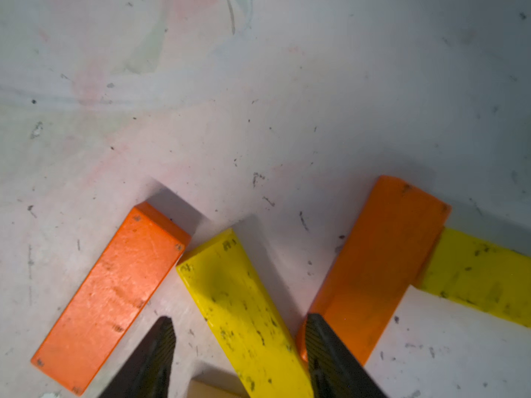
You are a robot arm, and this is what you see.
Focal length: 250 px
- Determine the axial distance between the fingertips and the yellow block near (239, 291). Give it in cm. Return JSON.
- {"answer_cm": 2.1}
